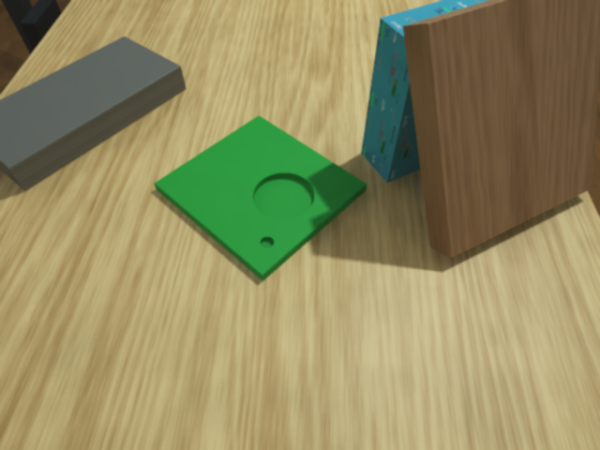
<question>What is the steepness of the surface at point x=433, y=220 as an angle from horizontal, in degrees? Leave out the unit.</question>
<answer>90</answer>
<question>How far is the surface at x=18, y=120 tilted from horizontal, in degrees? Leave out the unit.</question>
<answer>0</answer>
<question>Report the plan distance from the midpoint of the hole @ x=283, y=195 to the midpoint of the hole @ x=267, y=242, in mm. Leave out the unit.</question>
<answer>46</answer>
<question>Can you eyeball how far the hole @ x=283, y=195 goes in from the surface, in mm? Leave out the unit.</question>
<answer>6</answer>
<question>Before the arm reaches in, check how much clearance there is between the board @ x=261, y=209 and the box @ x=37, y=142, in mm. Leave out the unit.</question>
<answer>82</answer>
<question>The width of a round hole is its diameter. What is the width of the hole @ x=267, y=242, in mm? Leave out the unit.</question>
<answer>10</answer>
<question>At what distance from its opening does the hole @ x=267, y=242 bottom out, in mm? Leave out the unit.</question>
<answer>4</answer>
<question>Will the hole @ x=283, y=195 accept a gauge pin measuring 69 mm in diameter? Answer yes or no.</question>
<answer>No.</answer>
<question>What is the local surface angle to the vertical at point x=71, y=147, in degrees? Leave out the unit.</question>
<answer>0</answer>
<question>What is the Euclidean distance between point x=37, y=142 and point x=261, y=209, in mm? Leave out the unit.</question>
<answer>189</answer>
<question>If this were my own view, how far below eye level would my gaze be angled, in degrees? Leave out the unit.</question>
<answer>53</answer>
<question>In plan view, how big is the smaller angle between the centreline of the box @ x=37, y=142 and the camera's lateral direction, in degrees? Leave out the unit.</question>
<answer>51</answer>
